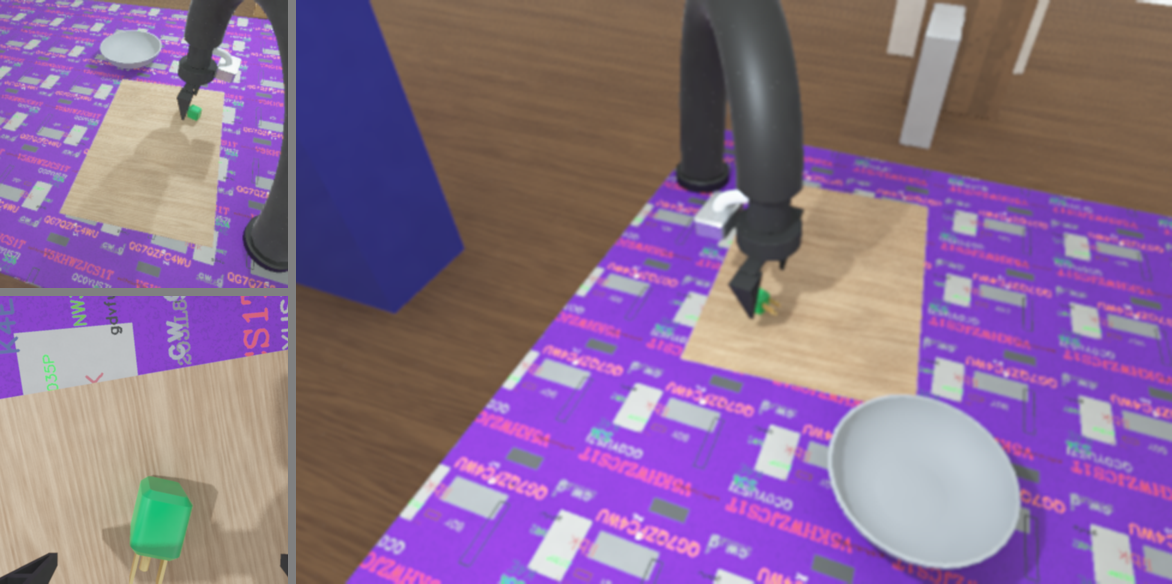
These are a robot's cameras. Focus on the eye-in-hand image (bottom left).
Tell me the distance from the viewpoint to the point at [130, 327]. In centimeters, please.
12.1 centimeters

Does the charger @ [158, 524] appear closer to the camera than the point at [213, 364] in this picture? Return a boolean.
true

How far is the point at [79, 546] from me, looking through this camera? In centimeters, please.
13.1 centimeters

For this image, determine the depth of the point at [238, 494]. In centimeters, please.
13.1 centimeters

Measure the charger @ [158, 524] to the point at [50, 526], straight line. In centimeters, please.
6.3 centimeters

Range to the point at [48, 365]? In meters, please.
0.122 meters

